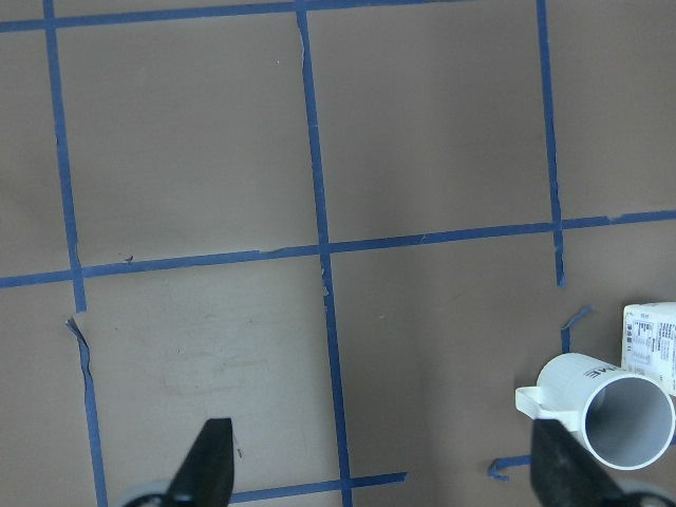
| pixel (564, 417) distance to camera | 42.2 centimeters |
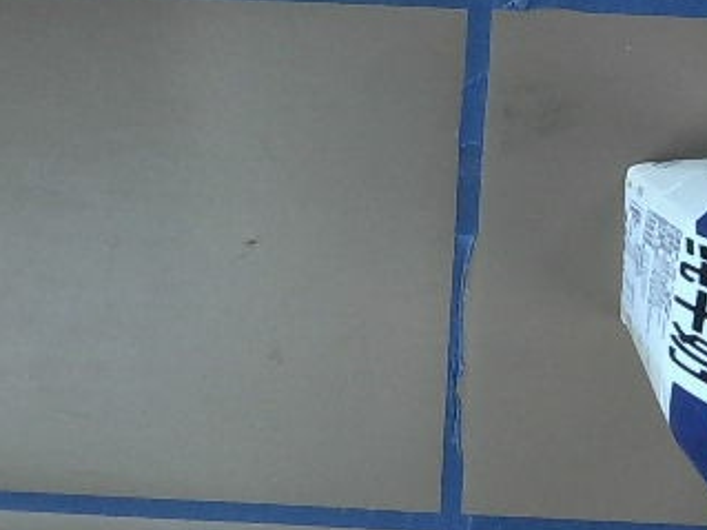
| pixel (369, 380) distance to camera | 46.7 centimeters |
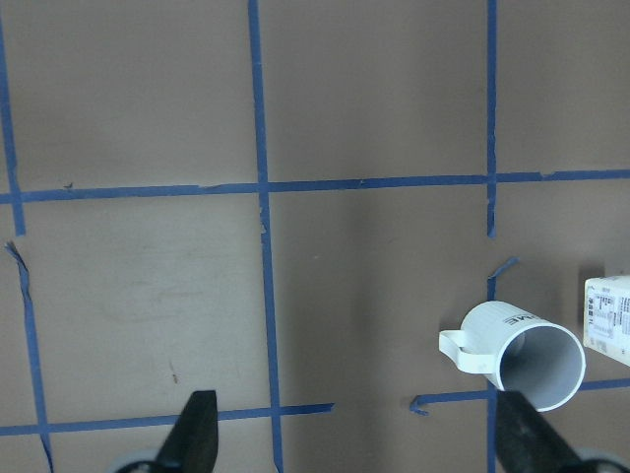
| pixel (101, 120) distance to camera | 44.3 centimeters |
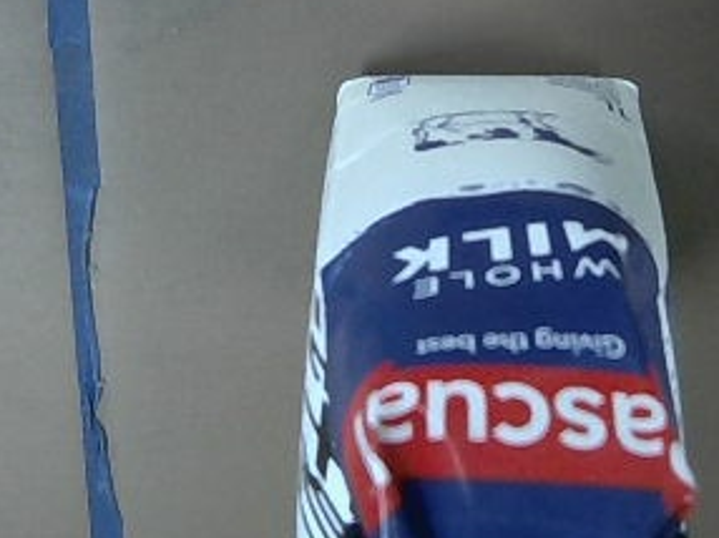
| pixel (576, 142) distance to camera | 21.9 centimeters |
